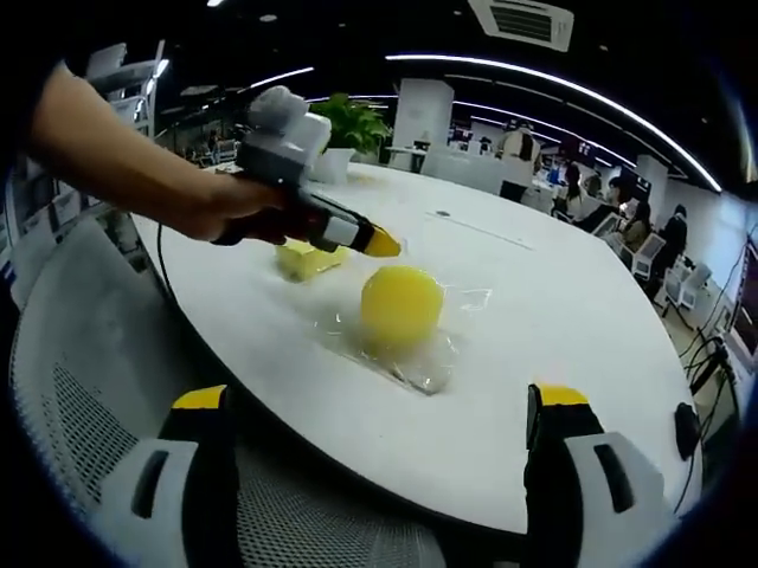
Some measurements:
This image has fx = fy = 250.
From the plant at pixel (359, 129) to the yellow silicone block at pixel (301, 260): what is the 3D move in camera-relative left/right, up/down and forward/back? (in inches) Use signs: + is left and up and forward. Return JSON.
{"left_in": 1, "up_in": -19, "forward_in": -16}
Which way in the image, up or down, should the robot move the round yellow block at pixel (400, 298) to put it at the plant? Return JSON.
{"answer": "up"}
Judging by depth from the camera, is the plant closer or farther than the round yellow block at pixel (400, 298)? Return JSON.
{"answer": "farther"}
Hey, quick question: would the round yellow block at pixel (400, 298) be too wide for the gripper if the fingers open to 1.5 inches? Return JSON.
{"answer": true}
